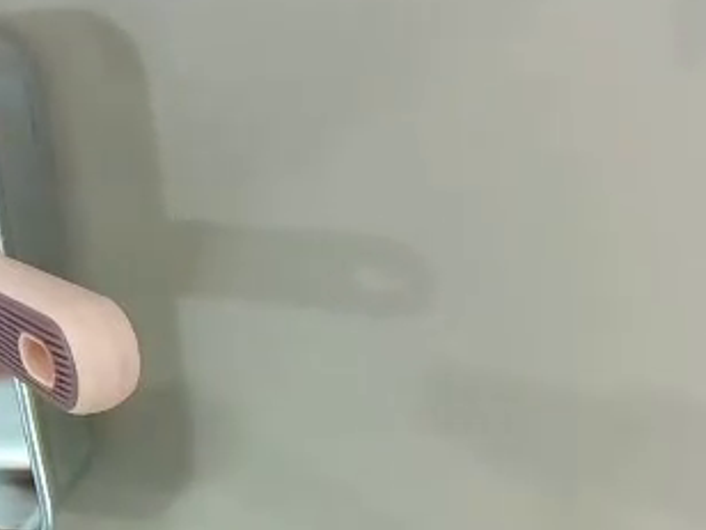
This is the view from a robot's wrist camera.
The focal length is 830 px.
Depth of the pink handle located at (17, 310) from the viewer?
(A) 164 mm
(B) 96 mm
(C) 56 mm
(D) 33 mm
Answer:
A
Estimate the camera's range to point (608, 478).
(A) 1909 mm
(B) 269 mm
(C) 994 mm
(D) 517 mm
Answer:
B
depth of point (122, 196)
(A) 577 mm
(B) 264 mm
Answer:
B
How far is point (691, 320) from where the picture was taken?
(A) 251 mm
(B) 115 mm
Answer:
A
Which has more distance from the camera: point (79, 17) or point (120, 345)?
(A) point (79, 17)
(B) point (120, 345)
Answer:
A
